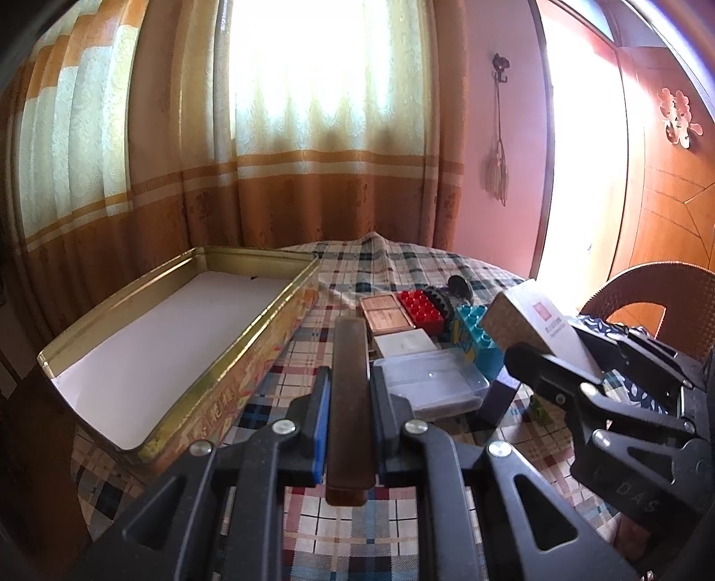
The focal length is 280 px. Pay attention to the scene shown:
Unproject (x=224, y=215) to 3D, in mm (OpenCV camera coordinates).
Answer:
(-344, -249, 664)

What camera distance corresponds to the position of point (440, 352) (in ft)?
0.676

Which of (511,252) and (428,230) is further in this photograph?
(511,252)

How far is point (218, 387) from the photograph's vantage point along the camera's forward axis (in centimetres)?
14.5

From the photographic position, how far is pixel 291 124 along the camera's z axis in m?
0.581

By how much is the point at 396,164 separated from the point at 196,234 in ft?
1.985

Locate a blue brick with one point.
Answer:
(476, 335)

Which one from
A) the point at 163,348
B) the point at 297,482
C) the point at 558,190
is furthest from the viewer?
the point at 558,190

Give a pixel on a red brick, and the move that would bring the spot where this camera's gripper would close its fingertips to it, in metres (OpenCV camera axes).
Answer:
(422, 306), offset (0.078, -0.034, 0.153)

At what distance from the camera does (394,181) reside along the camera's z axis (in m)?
0.701

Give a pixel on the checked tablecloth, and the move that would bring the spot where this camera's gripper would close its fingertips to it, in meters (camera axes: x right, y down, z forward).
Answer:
(340, 523), offset (-0.005, 0.080, -0.020)

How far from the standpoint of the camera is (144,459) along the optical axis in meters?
0.085

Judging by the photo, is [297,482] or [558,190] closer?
[297,482]

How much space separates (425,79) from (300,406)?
786 mm

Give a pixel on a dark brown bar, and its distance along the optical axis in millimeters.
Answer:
(351, 393), 102 millimeters

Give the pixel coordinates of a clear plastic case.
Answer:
(436, 380)

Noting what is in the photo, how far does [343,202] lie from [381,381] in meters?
0.671

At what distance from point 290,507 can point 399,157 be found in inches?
30.78

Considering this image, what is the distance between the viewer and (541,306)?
119mm

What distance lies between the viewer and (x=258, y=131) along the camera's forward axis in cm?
58.1

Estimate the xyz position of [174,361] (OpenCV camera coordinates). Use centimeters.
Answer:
(-15.7, 5.0, 20.6)

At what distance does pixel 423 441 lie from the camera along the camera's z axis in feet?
0.231
